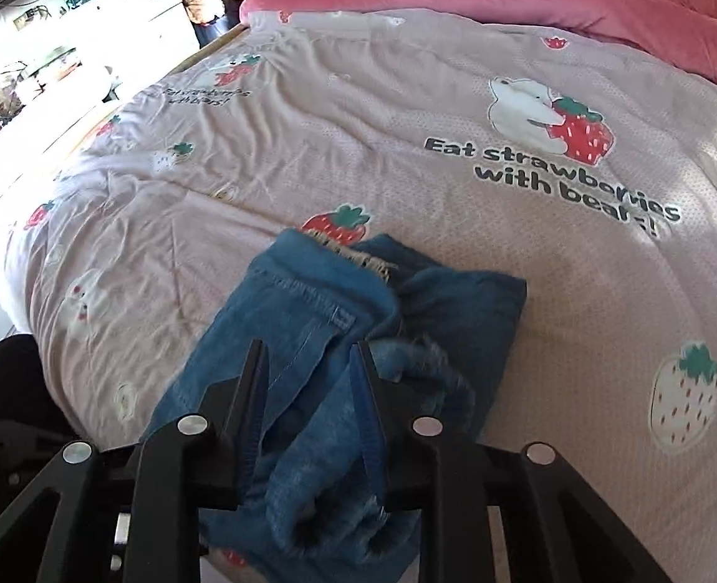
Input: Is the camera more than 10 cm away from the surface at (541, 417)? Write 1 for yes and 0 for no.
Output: 1
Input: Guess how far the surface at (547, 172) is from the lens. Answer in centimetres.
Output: 30.2 cm
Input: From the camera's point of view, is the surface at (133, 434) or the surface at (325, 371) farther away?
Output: The surface at (133, 434)
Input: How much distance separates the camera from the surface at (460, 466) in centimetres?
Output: 6.9 cm
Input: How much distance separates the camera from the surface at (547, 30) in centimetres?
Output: 44.6 cm
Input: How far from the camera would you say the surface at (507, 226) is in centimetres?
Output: 27.8 cm
